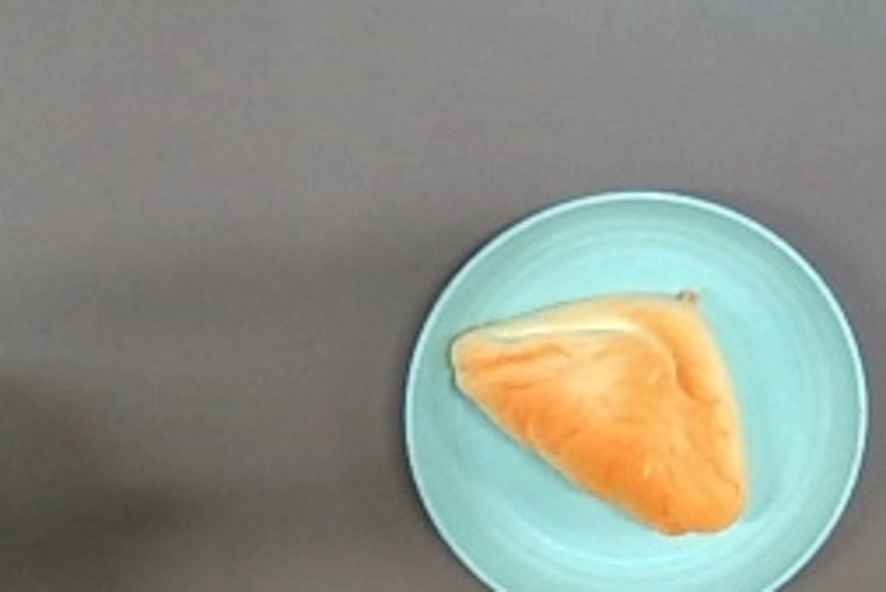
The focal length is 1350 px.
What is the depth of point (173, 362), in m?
0.600
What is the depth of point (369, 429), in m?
0.607
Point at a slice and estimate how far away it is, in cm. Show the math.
Position in the image: (614, 390)
Edge pixels: (512, 435), (738, 402)
Apparent size = sqrt((738 - 512)**2 + (435 - 402)**2) = 228 px
Physical size ~ 9.8 cm
Depth = focal length * physical size / apparent size = 1350 * 9.8 / 228 = 58.0 cm
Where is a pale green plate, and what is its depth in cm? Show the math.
Position in the image: (551, 548)
Edge pixels: (407, 415), (866, 415)
Apparent size = 866 - 407 = 459 px
Physical size ~ 20.0 cm
Depth = focal length * physical size / apparent size = 1350 * 20.0 / 459 = 58.8 cm
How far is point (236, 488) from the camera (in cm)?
61.4
